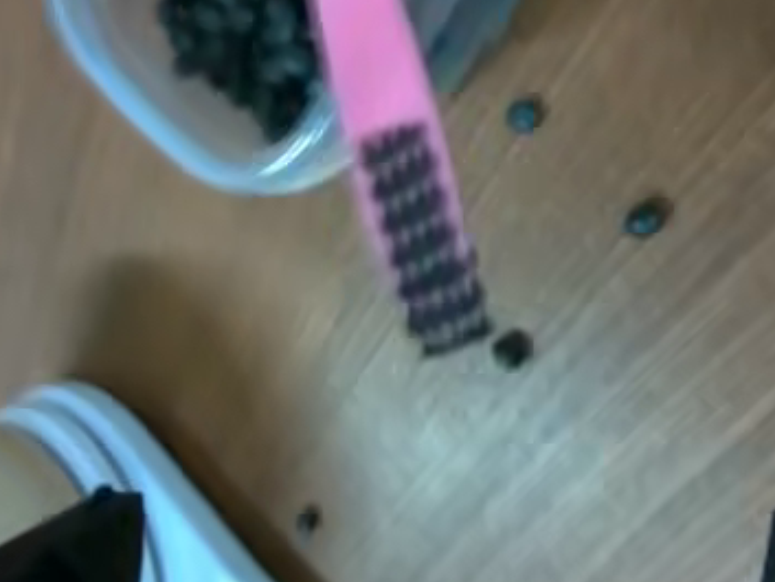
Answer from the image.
**Quick question: up or down in the image to get the gripper away from the tub @ (236, 132)?**
down

**Quick check: is the hand left or right of the tub @ (236, 132) in the frame?**
right

**The tub @ (236, 132) is fixed. To meet it, should the scale @ (167, 519) go farther from the camera or closer to the camera? Reply with one of those two words.**
closer

**Hey, the place where the pink scoop @ (365, 34) is: how would the tub @ (236, 132) have to move to get there, in the camera's left/right, up/down and forward/back?**
3.9 centimetres to the right, 0.7 centimetres up and 5.3 centimetres back

**Relative to the photo, should the scale @ (167, 519) be pushed down or up so it arrives at the pink scoop @ (365, 34)?**
up

**Going sideways, which direction moves the gripper toward the scale @ (167, 519): right or left?**
left

